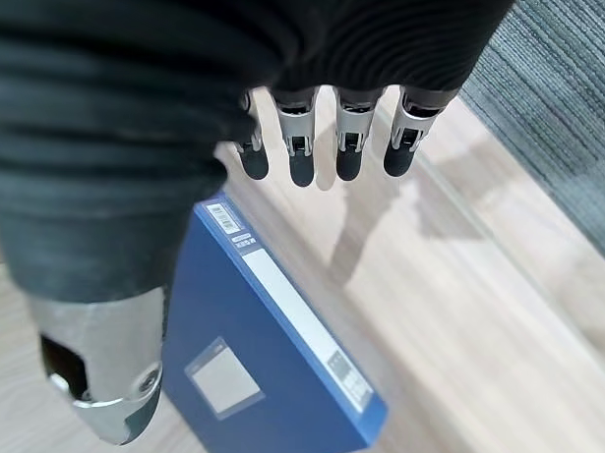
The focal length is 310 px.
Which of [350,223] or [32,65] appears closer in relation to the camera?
[32,65]

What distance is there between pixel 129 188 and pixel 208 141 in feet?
0.050

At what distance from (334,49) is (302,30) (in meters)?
0.021

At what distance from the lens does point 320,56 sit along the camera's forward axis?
0.076 m

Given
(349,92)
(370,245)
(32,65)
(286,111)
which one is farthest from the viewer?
(370,245)

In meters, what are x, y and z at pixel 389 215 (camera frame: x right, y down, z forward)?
(0.061, -0.007, 0.225)

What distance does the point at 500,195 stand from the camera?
246 millimetres

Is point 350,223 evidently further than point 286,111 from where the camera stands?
Yes

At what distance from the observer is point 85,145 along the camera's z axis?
4.0cm

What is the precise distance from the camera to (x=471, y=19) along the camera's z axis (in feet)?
0.229

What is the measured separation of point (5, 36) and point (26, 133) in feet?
0.035

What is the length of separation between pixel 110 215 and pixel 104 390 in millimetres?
43

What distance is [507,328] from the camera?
20.5 cm

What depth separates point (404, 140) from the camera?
15.5cm

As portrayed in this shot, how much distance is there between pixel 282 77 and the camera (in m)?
0.086

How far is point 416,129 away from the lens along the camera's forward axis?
14.3cm

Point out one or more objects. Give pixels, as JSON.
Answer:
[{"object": "dark blue folder", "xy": [274, 356]}]

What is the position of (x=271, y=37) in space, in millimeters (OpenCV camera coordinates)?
(-5, -29, 49)
